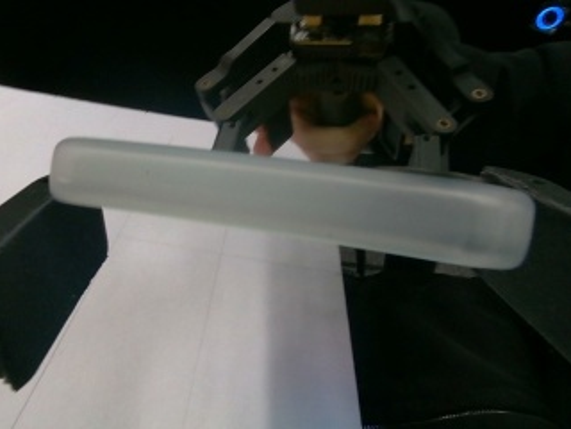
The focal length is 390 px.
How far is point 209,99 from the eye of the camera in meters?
0.191

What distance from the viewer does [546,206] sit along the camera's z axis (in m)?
0.075

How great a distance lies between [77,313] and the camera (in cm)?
26.6

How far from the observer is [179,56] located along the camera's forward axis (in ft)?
2.826

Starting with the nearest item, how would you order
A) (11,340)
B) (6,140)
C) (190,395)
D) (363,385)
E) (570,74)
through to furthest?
(11,340), (190,395), (363,385), (570,74), (6,140)

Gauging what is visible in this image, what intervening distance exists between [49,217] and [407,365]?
11.30 inches

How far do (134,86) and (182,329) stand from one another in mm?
789

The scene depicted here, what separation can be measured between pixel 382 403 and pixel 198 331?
137 mm

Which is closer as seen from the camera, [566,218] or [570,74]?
[566,218]

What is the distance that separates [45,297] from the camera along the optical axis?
6.9 centimetres

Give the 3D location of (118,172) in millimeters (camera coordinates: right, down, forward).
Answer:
(-27, -7, 61)

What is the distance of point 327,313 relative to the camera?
1.034 feet

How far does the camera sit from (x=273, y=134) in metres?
0.214

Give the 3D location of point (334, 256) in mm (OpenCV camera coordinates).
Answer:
(46, 40, 372)

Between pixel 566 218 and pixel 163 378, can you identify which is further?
pixel 163 378

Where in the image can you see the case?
[293, 202]

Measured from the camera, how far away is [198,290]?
0.306 metres

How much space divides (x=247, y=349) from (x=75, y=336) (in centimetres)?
11.7
